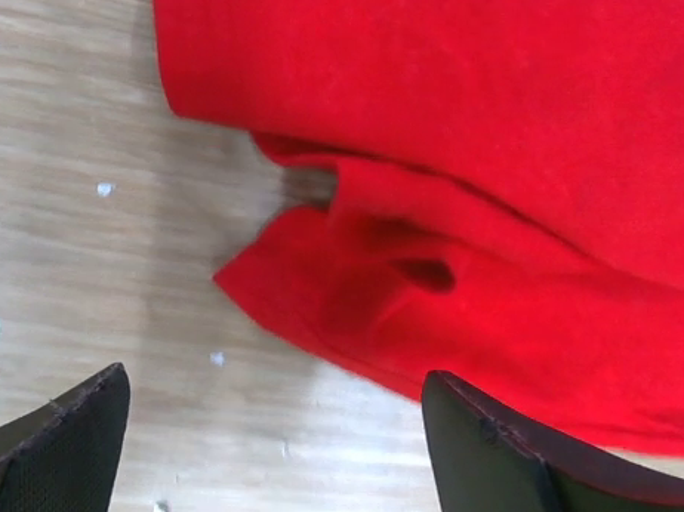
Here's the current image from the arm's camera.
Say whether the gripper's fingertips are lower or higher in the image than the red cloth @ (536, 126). The gripper's fingertips are lower in the image.
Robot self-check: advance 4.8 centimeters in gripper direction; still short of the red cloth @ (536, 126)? yes
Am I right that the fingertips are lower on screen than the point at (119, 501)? No.
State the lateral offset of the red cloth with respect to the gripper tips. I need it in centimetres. My estimate is 8.0 centimeters to the right.
